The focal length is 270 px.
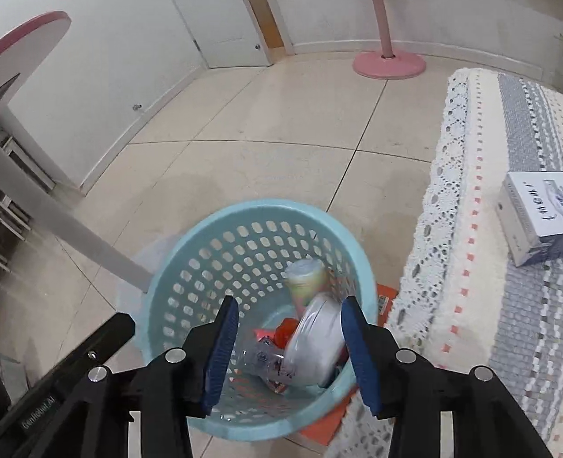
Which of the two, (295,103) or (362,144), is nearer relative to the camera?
(362,144)

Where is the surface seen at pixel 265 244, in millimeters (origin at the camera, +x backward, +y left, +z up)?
(-379, 22, -21)

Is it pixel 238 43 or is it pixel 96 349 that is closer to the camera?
pixel 96 349

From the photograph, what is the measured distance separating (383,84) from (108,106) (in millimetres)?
1672

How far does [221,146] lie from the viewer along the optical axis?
43.15 inches

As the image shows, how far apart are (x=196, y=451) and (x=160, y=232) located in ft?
2.371

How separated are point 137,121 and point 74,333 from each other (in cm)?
145.4

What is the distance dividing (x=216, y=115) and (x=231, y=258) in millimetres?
1137

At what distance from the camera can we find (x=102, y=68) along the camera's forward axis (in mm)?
1275

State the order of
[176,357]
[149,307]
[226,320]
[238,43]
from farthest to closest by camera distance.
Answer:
[238,43] → [149,307] → [226,320] → [176,357]

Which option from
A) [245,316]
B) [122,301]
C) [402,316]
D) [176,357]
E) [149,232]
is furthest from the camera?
[149,232]

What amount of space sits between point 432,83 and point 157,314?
1.248 metres

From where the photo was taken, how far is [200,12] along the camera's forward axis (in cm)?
140.0

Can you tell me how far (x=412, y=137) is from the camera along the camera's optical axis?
0.771 m

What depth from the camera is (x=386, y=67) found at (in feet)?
3.429

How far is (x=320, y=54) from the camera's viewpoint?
4.587 ft

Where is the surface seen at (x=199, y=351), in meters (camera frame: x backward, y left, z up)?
(-0.080, 0.027, -0.040)

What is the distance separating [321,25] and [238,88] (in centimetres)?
63.4

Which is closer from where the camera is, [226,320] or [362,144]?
[226,320]

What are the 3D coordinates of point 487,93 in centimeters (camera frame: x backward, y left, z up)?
(-22.9, -24.7, 16.8)

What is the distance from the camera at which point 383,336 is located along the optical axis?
85 mm

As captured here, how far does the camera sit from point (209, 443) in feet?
1.550

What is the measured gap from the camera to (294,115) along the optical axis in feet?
3.467
